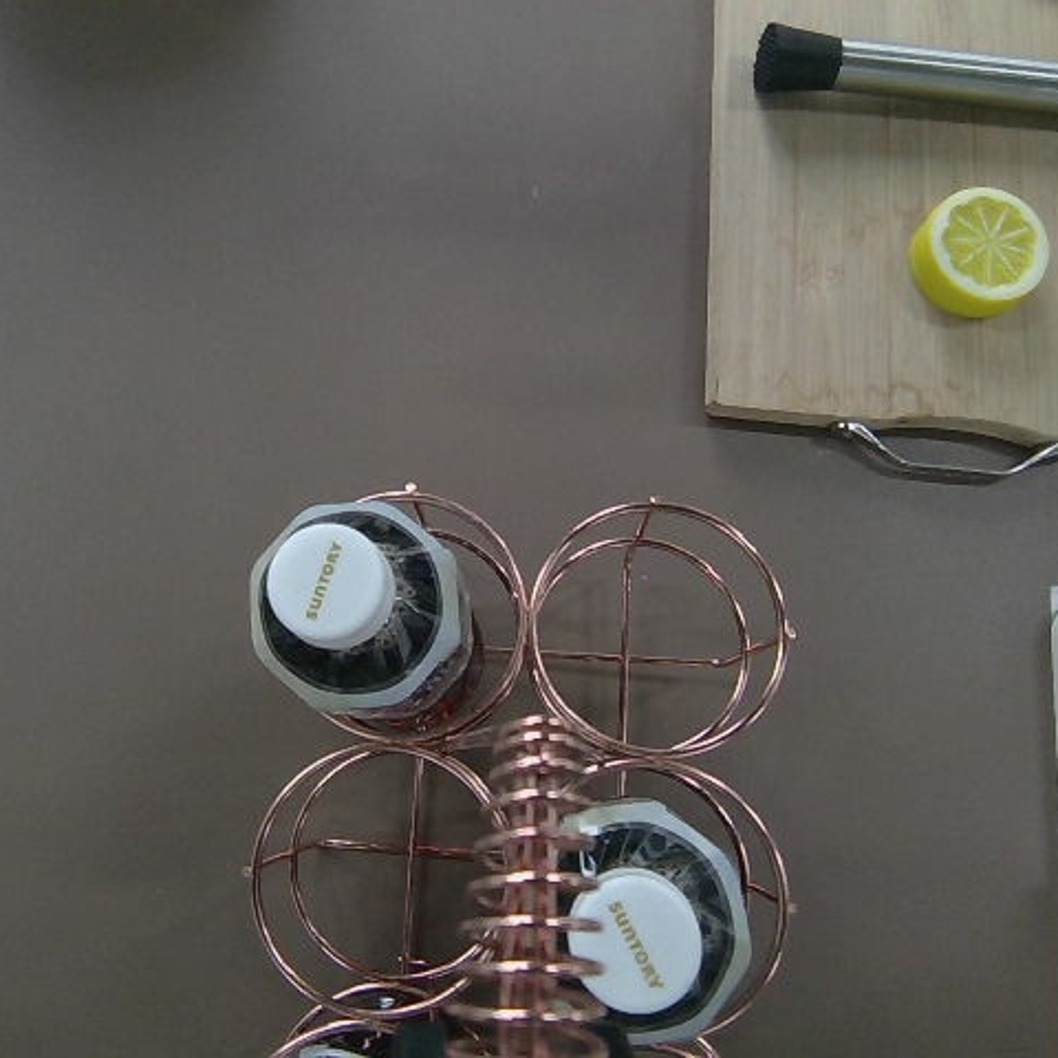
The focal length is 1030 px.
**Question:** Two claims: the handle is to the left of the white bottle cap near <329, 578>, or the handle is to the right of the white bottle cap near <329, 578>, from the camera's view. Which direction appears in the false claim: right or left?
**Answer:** Left

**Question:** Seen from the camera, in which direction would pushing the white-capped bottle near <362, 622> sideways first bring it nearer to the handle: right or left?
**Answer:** Right

